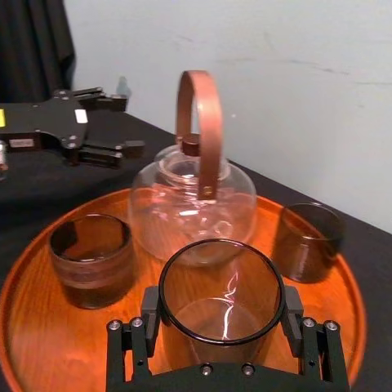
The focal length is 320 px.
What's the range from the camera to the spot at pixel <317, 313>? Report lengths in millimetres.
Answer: 289mm
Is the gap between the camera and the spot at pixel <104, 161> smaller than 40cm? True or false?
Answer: true
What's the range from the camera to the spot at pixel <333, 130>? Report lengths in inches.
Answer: 17.0in
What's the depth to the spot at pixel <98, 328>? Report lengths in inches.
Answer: 10.7in
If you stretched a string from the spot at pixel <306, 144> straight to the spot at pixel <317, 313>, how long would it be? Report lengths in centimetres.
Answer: 26.5cm
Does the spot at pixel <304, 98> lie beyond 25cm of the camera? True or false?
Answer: true
